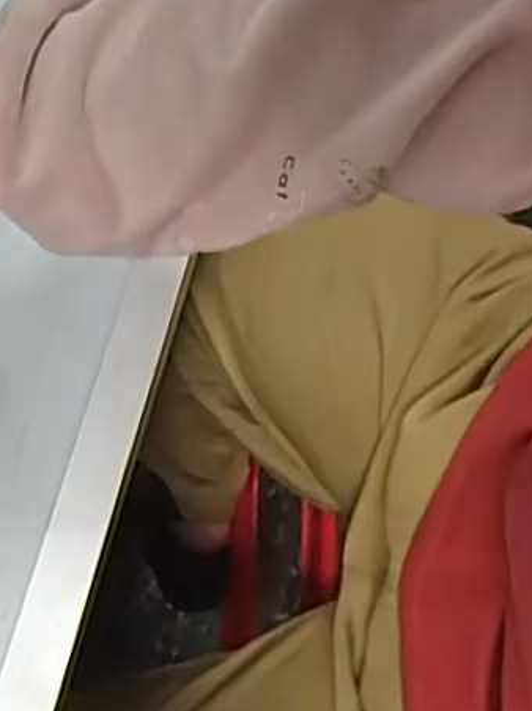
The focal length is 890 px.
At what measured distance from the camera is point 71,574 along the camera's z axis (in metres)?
0.38

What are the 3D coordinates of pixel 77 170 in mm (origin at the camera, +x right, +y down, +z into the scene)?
(-63, -62, 288)

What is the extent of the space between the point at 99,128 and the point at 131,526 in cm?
61.1

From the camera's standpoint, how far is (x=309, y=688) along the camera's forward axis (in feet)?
1.55

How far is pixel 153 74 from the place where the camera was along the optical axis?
27.0 cm

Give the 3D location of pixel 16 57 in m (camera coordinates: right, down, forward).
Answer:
(-0.083, -0.099, 0.281)

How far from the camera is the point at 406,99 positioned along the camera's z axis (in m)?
0.24

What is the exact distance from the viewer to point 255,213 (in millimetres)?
303

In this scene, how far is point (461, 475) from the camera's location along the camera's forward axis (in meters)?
0.42

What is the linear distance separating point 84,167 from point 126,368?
0.13m

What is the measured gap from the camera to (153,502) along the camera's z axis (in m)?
0.84

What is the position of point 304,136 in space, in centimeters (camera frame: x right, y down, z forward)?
(1.2, -7.0, 27.8)

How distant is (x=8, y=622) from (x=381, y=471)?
0.625ft

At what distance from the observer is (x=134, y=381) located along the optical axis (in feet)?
1.31

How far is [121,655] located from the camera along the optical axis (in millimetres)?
968
